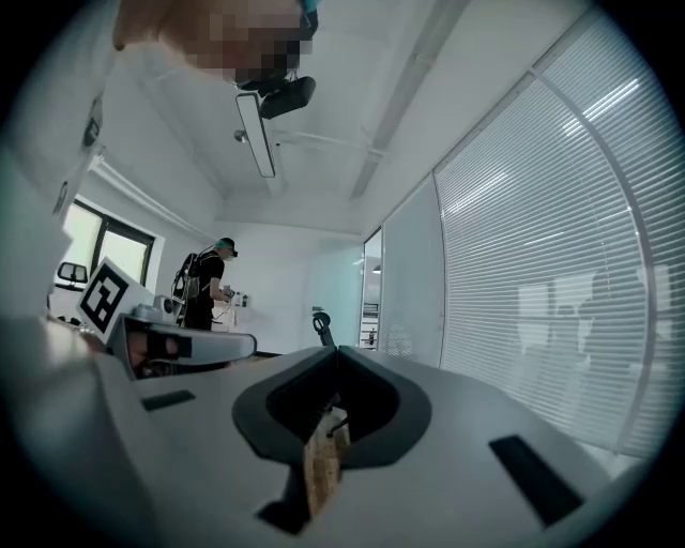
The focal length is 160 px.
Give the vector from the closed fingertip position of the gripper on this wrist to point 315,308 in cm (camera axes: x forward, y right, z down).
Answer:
(270.3, -48.4, 67.5)

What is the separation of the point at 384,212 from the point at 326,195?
5.499ft

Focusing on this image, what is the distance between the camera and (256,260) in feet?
9.085

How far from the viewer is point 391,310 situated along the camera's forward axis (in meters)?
1.804

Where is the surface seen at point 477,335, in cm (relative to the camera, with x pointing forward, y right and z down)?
(71.2, 76.0, 38.0)

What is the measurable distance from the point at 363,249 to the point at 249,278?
222.5 centimetres

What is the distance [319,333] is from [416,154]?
198.4 cm

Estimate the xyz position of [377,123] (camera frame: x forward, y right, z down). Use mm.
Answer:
(1604, 434, -1814)

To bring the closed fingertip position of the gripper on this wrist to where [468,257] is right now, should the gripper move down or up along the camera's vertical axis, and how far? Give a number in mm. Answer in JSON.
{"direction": "up", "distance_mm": 119}

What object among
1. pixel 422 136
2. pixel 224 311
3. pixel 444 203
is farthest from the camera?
pixel 224 311

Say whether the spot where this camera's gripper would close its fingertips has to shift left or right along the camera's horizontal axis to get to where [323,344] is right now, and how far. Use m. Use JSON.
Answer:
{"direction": "left", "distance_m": 0.137}

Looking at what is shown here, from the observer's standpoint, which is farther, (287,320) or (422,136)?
(287,320)

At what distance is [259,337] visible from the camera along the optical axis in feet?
8.333

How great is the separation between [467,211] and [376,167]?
2.270 metres

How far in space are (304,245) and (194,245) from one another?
6.528 ft

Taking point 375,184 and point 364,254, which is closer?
point 375,184

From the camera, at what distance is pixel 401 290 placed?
5.366 ft

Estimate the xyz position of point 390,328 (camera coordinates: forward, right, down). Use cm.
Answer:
(175.9, 54.7, 69.3)

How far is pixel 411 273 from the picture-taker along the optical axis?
1.500 meters

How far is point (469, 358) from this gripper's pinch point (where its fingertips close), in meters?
1.082

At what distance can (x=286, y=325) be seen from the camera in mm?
2666

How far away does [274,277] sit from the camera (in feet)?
9.119

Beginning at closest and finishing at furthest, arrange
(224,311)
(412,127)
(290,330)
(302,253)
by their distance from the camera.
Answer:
(412,127) < (224,311) < (290,330) < (302,253)

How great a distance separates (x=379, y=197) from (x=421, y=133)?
3.930ft

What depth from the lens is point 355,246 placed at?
10.435ft

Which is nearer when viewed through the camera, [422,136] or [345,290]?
[422,136]

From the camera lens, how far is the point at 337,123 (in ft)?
5.898
